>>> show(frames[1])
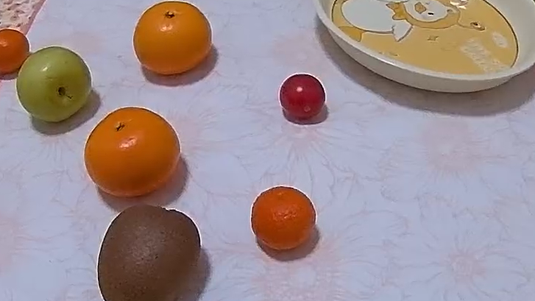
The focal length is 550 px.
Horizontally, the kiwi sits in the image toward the left.
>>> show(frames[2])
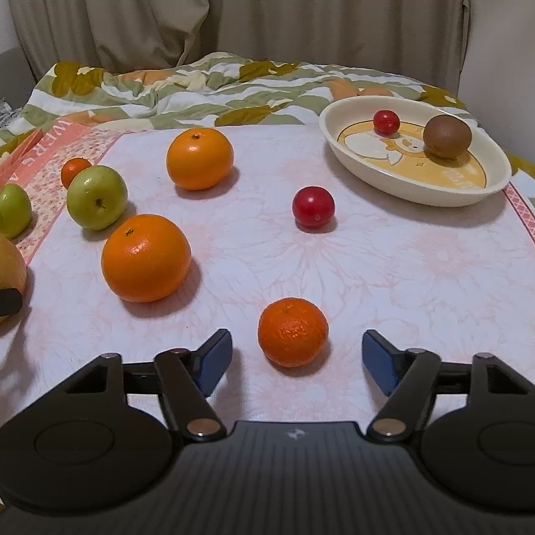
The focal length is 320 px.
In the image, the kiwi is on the right.
